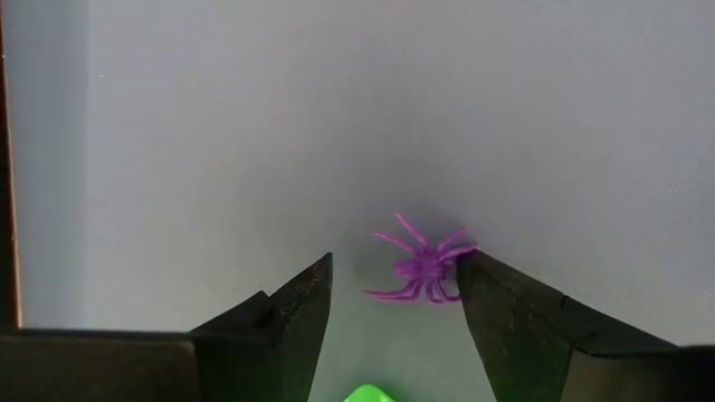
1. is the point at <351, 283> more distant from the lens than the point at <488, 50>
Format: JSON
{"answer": true}
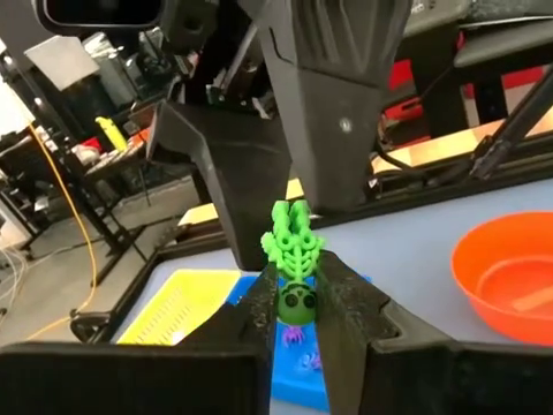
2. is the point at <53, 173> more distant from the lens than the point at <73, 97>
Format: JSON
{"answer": false}
